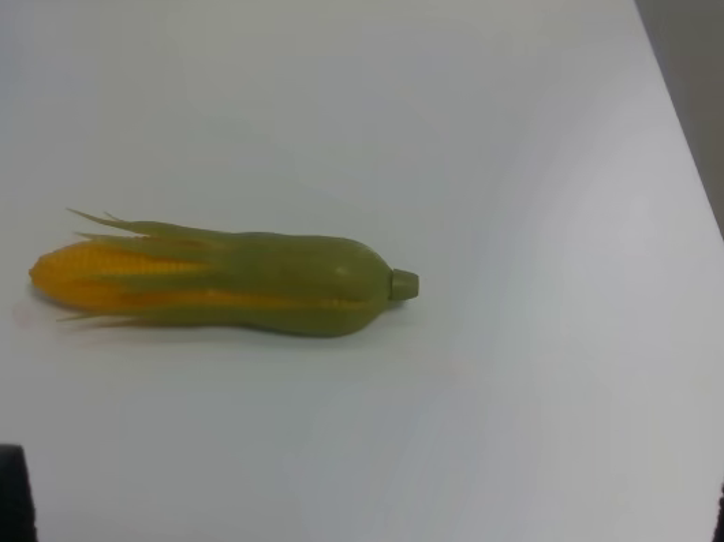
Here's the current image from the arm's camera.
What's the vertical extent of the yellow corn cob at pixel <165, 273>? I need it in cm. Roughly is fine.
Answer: 4
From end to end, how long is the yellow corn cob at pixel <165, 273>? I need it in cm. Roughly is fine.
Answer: 20
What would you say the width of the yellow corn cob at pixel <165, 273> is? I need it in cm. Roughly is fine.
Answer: 5
